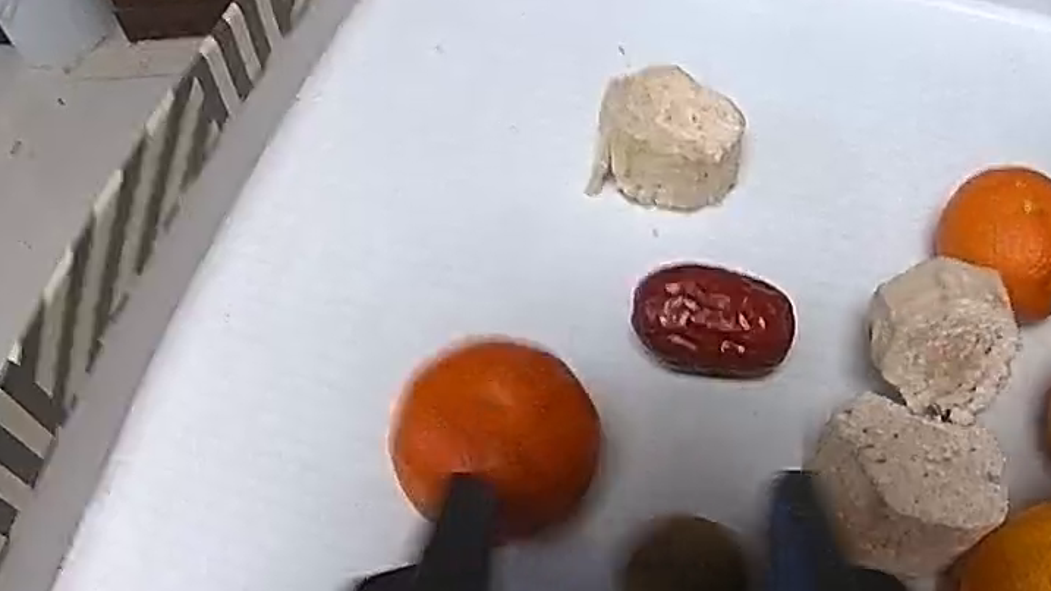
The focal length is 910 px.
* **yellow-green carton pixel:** Yellow-green carton not found.
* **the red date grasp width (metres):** 0.019
